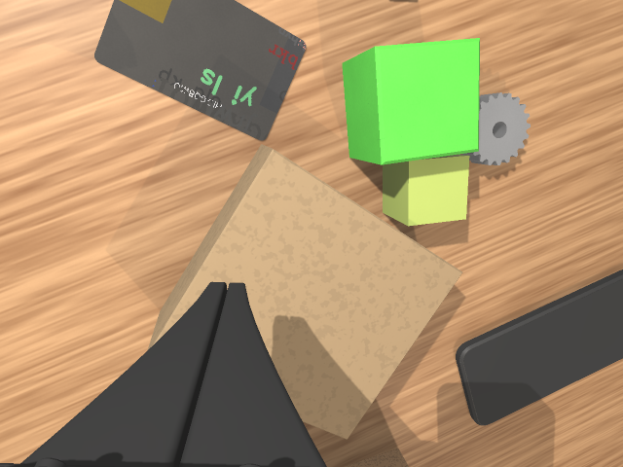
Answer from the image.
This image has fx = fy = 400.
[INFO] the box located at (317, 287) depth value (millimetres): 182
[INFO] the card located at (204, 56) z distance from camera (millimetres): 190
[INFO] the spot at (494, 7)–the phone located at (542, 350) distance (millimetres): 224
